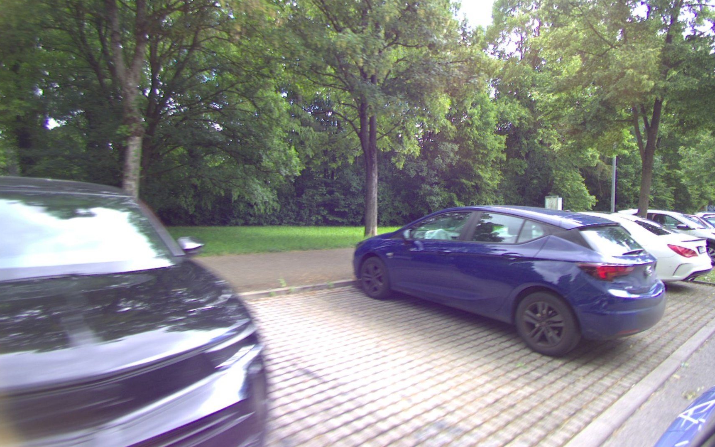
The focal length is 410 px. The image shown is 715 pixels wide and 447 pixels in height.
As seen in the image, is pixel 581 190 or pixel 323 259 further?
pixel 581 190

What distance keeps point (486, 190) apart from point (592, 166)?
523 inches

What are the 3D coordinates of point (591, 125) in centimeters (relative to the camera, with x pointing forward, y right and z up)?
(1003, 578, 232)

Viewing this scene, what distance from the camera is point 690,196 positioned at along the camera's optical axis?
132ft

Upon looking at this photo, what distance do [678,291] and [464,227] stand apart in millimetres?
5369

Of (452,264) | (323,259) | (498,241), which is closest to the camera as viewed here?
(498,241)

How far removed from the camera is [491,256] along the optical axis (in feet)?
15.4

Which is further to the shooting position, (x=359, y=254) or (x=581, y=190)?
(x=581, y=190)

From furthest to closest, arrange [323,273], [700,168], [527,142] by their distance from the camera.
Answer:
[527,142], [700,168], [323,273]

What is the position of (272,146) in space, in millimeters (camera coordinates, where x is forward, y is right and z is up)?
(18044, -3725, 3261)

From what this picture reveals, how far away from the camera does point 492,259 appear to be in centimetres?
467

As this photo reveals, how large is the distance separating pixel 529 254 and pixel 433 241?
1.32 metres

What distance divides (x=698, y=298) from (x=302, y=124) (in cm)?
2664

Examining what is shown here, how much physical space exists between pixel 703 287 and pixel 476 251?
6.26 m

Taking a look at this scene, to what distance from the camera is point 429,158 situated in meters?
29.0

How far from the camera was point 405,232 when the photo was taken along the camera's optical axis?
5.51m

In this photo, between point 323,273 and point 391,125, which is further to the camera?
point 391,125

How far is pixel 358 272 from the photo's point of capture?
6.67m

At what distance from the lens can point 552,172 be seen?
34388 millimetres

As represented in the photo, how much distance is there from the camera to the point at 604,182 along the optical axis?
37.2 m

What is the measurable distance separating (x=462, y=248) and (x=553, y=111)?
9.89 metres

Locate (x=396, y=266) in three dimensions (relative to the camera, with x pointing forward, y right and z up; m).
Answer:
(5.86, 0.56, -0.59)

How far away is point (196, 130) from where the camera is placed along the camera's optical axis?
17.0 meters
